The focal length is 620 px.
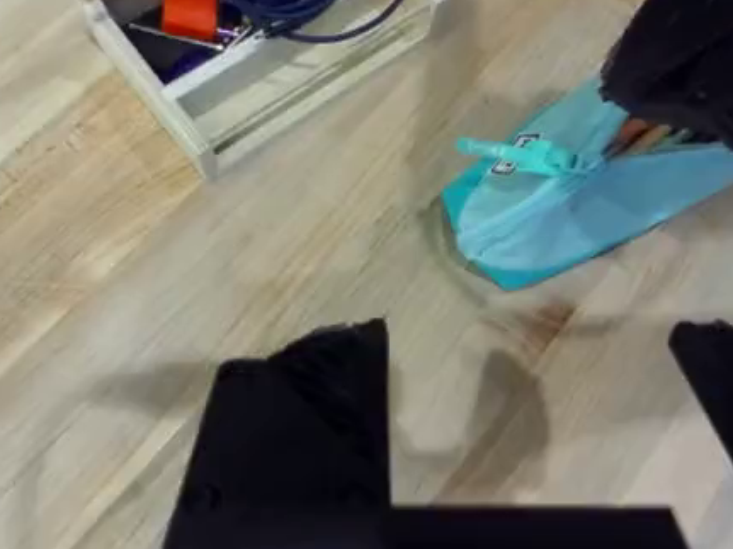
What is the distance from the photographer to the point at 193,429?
34.9cm

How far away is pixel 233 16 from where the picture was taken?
0.373 m

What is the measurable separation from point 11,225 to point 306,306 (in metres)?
0.175

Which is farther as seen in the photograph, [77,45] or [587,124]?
[77,45]

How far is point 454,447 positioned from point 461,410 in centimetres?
2.2

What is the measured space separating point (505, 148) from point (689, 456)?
22.6 centimetres

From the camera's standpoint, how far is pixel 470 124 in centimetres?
41.1

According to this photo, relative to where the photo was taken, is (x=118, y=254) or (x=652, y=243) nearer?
(x=118, y=254)

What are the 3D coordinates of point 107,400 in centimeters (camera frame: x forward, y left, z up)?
(34.8, 14.3, -7.0)

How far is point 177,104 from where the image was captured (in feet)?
1.139

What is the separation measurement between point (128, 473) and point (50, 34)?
0.269m

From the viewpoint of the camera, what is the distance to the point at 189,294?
36.6 centimetres

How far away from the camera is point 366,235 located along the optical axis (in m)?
0.386

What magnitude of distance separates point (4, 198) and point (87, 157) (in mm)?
51

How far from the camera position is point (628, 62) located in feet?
0.833

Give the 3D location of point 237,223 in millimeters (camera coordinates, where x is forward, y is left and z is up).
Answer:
(379, 78, 31)

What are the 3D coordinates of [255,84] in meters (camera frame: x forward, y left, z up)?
(0.390, 0.068, 0.118)

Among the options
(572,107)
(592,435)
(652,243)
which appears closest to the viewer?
(572,107)

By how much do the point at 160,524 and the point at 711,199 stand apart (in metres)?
0.405

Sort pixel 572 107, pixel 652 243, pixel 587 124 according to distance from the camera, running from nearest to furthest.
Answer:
pixel 587 124 < pixel 572 107 < pixel 652 243

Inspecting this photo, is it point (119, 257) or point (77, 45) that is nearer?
point (119, 257)

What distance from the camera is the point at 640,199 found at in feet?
1.125

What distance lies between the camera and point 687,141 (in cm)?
30.8
